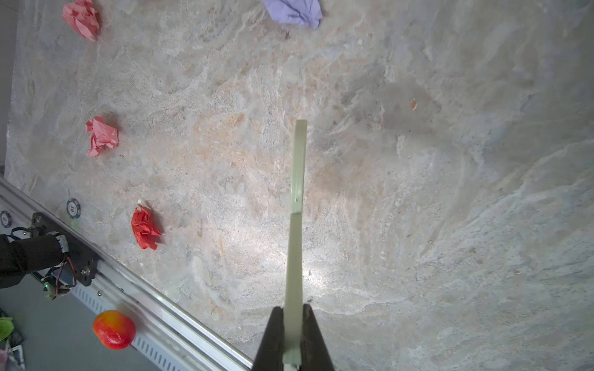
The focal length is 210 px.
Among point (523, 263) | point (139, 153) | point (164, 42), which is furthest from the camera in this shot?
point (139, 153)

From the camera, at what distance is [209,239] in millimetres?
338

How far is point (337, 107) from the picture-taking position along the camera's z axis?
0.856ft

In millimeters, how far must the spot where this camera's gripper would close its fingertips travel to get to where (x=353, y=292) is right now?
212

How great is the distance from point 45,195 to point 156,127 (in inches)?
13.63

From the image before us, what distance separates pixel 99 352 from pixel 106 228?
260 millimetres

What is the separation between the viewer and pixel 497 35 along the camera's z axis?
0.209 metres

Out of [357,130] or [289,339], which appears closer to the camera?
[289,339]

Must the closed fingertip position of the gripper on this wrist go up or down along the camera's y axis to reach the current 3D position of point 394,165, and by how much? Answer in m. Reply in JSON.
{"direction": "up", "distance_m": 0.090}

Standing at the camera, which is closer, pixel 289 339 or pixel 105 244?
pixel 289 339

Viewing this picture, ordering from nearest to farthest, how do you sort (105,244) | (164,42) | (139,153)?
(164,42) < (139,153) < (105,244)

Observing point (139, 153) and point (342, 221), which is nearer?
point (342, 221)

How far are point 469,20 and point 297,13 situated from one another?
184mm

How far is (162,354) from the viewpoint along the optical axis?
1.268 ft

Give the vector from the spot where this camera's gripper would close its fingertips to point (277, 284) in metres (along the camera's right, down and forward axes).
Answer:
(-0.012, 0.065, 0.214)

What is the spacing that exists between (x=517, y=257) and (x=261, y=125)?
329 mm

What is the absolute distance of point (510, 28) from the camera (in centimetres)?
20.6

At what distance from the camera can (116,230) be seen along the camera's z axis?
15.79 inches

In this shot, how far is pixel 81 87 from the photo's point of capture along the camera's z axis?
39.4 centimetres

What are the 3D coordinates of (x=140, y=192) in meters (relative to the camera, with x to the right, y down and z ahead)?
(-0.261, -0.015, 0.374)

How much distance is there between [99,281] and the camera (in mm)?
425

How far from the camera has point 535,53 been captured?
202mm

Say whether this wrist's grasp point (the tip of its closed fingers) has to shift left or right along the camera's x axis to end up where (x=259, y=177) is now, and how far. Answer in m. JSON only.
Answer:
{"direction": "left", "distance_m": 0.038}

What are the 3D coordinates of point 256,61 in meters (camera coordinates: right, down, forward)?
(-0.042, -0.179, 0.287)

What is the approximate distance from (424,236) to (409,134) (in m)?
0.113

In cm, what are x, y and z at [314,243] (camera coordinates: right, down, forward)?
(3.8, 5.5, 28.6)

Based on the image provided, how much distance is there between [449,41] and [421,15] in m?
0.041
